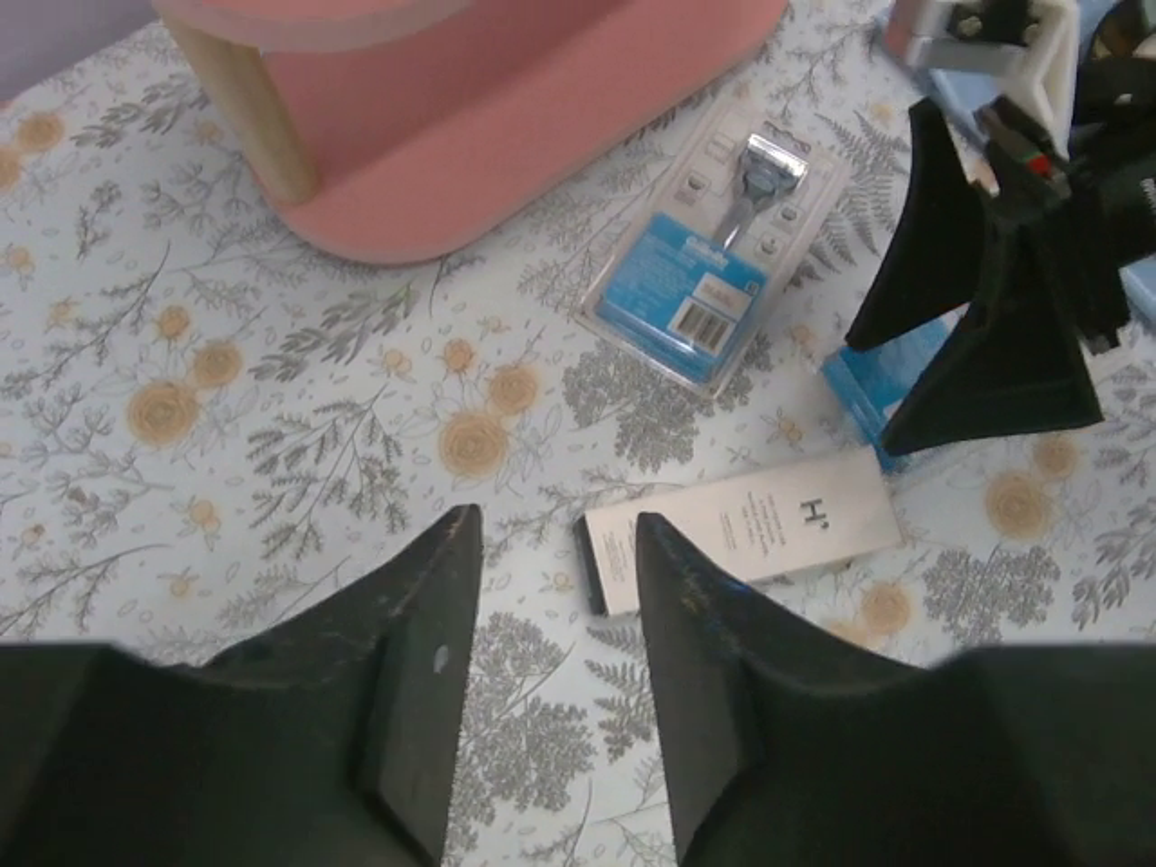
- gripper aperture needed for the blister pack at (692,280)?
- 10.1 centimeters
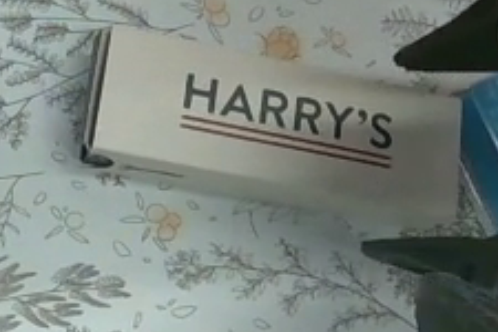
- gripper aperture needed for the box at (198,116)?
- 6.1 centimeters
